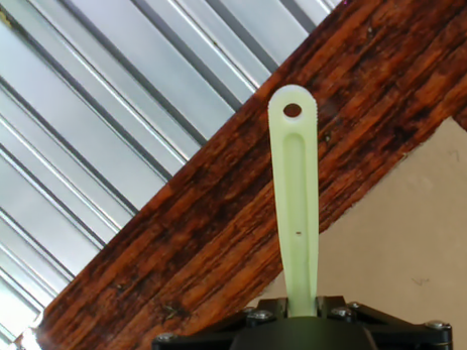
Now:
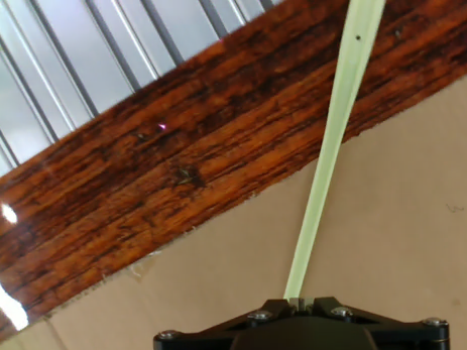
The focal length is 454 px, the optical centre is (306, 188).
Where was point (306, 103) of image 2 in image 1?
[262, 219]
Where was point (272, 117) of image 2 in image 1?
[235, 239]
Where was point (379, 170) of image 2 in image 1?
[344, 263]
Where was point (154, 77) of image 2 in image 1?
[116, 231]
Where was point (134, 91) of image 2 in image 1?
[101, 248]
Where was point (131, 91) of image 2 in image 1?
[98, 248]
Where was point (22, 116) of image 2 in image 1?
[5, 295]
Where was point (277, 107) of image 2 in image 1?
[237, 229]
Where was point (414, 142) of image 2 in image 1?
[368, 231]
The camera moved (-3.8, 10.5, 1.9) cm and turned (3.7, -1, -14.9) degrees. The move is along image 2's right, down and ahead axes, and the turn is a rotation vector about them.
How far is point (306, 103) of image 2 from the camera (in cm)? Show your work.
In image 1: (262, 219)
Lens distortion: small
With the camera's turn undone = (262, 219) rotated by (-3.7, 1, 14.9) degrees = (259, 237)
Shift in y = 237 − 103 = 134 px
Pixels from centre = 237 − 188 = 49 px
Depth = (focal length × move down − pixels from centre × move ahead) / shift = (454 × 10.5 − 49 × 1.9) / 134 = (4767 − 93.1) / 134 = 4673.9 / 134 = 34.9 cm
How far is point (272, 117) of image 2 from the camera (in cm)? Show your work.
In image 1: (235, 239)
Lens distortion: small
With the camera's turn undone = (235, 239) rotated by (-3.7, 1, 14.9) degrees = (228, 249)
Shift in y = 249 − 117 = 132 px
Pixels from centre = 249 − 188 = 61 px
Depth = (focal length × move down − pixels from centre × move ahead) / shift = (454 × 10.5 − 61 × 1.9) / 132 = (4767 − 115.9) / 132 = 4651.1 / 132 = 35.2 cm
